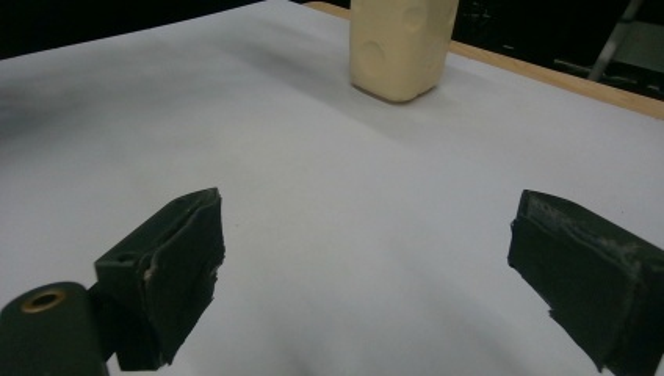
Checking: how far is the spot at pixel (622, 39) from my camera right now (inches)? About 51.1 inches
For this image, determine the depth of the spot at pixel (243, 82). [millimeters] About 382 millimeters
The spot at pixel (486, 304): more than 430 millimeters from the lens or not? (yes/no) No
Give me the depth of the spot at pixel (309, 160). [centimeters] About 27.8 centimeters
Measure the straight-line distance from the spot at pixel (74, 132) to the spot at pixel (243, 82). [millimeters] About 169 millimeters
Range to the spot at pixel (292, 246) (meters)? About 0.214 meters
